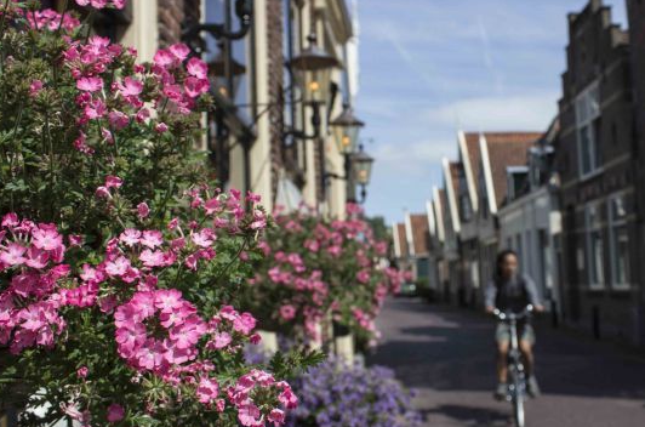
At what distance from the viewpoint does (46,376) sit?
1365 mm

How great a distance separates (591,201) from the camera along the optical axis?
22776mm

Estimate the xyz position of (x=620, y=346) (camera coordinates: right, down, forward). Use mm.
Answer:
(6608, 2948, 17260)

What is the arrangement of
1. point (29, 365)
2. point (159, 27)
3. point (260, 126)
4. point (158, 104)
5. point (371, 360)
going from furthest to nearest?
point (371, 360) → point (260, 126) → point (159, 27) → point (158, 104) → point (29, 365)

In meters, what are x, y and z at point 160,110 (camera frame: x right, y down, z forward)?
(-0.35, -0.22, 1.72)

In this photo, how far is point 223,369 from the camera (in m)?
1.57

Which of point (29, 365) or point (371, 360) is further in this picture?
point (371, 360)

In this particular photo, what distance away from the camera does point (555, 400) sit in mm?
10176

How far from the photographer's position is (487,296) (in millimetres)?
8611

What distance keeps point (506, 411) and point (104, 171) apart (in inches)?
347

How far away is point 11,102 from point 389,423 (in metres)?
4.27

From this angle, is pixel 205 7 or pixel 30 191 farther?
pixel 205 7

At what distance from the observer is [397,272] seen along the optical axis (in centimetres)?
841

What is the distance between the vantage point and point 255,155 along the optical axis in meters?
7.51

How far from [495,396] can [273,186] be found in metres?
3.24

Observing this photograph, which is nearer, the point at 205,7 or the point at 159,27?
the point at 159,27

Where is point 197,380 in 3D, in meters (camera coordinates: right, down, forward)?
(-0.23, 0.31, 1.46)

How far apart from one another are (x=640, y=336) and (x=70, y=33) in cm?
1765

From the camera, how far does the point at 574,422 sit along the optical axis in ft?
28.5

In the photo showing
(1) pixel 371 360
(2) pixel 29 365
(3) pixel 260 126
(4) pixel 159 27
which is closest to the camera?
(2) pixel 29 365

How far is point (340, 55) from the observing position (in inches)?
723

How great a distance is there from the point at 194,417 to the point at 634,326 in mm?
17876

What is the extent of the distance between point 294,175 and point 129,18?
614 cm
